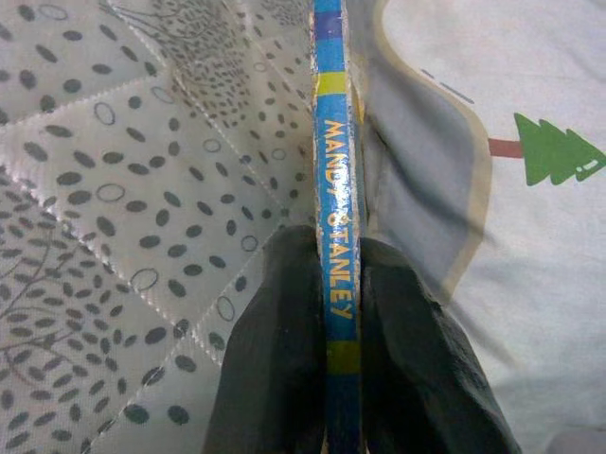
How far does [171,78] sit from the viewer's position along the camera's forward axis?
0.199 m

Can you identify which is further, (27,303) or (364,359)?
(27,303)

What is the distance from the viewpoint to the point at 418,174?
8.91 inches

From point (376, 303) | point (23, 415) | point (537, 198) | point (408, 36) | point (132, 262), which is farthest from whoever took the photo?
point (408, 36)

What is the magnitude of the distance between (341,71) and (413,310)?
5.8 cm

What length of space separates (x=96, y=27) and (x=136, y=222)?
0.330 feet

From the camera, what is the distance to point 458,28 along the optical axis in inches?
9.00

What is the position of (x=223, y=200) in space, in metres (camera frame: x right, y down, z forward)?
(-0.041, -0.013, 0.189)

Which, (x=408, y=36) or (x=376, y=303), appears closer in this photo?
(x=376, y=303)

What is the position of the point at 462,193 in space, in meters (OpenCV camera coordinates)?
(0.083, -0.017, 0.206)

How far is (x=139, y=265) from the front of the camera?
15.0cm

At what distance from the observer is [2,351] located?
115 millimetres

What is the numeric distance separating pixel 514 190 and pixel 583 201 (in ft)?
0.104

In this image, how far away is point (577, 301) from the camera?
18.1cm

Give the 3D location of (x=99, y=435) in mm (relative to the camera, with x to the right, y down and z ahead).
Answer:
(-65, 66, 121)

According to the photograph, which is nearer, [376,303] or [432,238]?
[376,303]

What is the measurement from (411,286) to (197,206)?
0.427ft

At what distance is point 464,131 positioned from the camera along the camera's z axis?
0.698 ft

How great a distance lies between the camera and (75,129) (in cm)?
15.5

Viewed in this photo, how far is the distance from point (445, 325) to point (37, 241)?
5.29 inches

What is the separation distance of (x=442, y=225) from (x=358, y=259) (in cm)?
14.8

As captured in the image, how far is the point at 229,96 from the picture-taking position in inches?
8.78

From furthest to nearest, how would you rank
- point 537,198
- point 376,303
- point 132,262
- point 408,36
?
point 408,36
point 537,198
point 132,262
point 376,303
